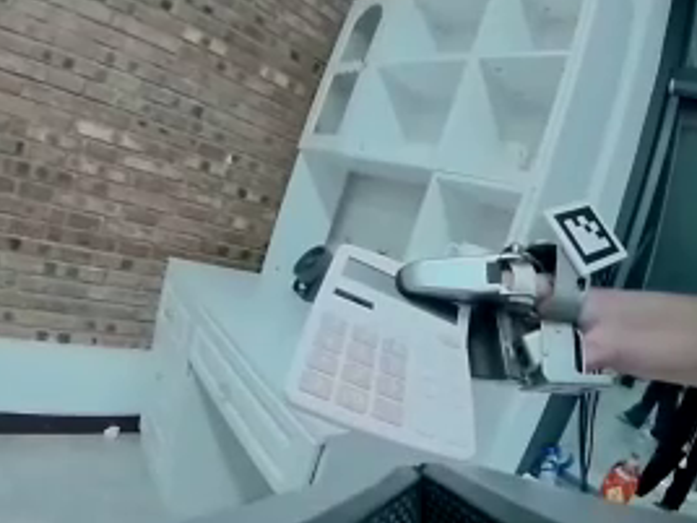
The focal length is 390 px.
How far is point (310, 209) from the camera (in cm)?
154.9
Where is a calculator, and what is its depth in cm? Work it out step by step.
Pixel: (375, 360)
Edge pixels: (307, 323), (472, 376)
Size in pixels = sqrt((472 - 307)^2 + (376 - 323)^2) = 173 px
True size: about 12.2 cm
Depth = focal length * true size / size in pixels = 390 * 12.2 / 173 = 27.5 cm
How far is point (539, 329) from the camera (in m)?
0.305
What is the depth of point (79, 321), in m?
1.159
